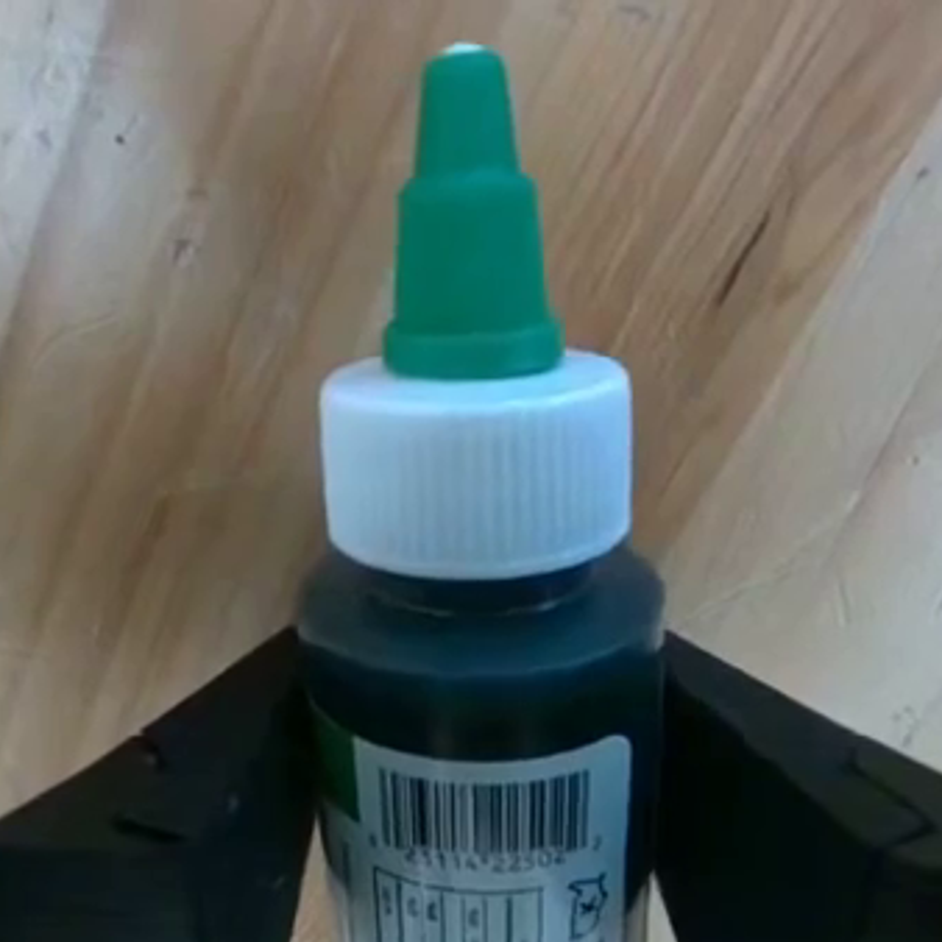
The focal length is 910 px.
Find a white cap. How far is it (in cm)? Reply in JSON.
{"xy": [477, 464], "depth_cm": 7.0}
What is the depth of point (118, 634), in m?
0.100
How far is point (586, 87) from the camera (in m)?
0.084
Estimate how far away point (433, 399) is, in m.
0.069
